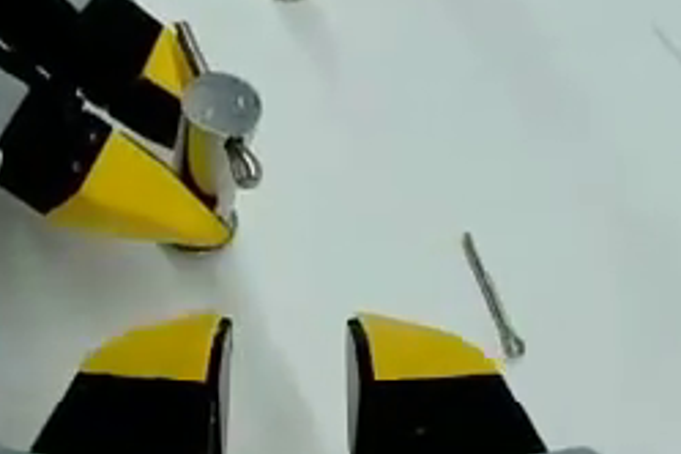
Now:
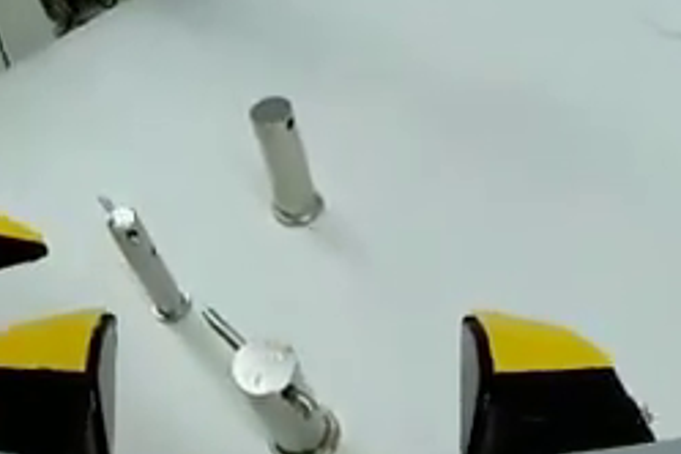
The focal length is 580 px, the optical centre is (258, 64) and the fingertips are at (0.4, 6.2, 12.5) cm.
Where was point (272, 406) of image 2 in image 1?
[208, 144]
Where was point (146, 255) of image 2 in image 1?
out of view
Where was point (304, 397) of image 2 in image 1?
[249, 157]
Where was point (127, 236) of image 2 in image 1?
out of view
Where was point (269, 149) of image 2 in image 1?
out of view
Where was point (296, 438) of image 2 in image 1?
[216, 187]
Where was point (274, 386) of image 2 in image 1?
[221, 131]
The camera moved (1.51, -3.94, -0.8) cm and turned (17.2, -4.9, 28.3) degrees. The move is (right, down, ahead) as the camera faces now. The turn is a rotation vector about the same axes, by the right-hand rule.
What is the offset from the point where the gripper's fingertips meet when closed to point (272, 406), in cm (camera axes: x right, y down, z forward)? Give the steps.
Same point in image 1: (208, 144)
Lens distortion: too large to triangulate
Depth by eye ≈ 14.6 cm
Right of the camera ≈ 0.4 cm
Down from the camera ≈ 9.8 cm
From the fingertips = (right, down, depth) − fingertips = (0.4, 9.8, 14.6) − (0.4, 6.2, 12.5) = (0.0, 3.6, 2.1) cm
Is that point where the fingertips would close? no
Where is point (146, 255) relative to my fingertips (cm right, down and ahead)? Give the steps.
Same point in image 1: out of view, so can't triangulate
Depth by eye ≈ 22.4 cm
Right of the camera ≈ -4.6 cm
Down from the camera ≈ 7.8 cm
From the fingertips = (right, down, depth) − fingertips = (-4.6, 7.8, 22.4) − (0.4, 6.2, 12.5) = (-5.0, 1.6, 9.9) cm
Is that point where the fingertips would close? no
